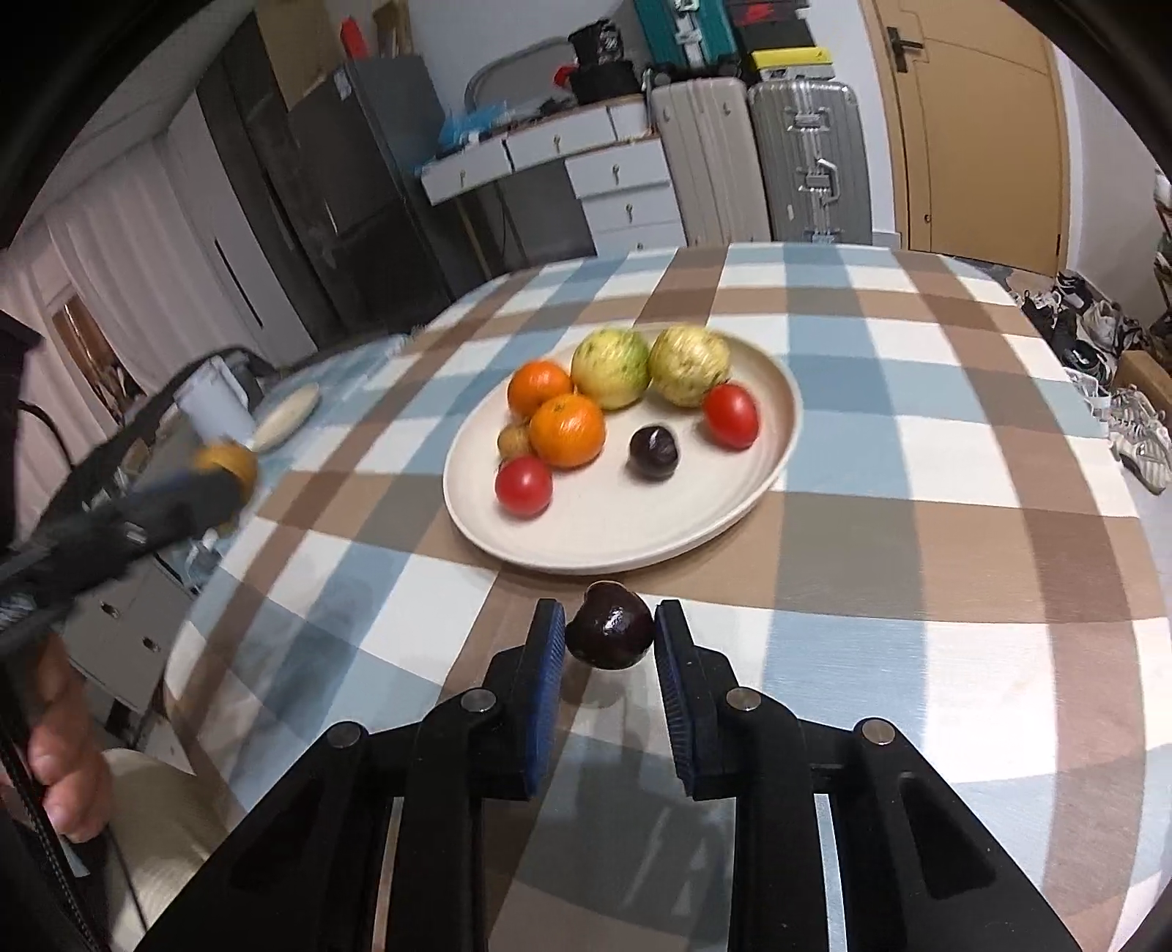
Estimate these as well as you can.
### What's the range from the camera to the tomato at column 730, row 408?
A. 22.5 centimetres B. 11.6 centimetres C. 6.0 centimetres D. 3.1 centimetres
A

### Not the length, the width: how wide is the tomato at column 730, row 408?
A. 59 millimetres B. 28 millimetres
B

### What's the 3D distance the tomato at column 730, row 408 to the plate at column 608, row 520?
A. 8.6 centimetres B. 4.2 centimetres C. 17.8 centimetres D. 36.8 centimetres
A

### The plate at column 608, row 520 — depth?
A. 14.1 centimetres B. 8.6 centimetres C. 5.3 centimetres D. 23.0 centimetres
D

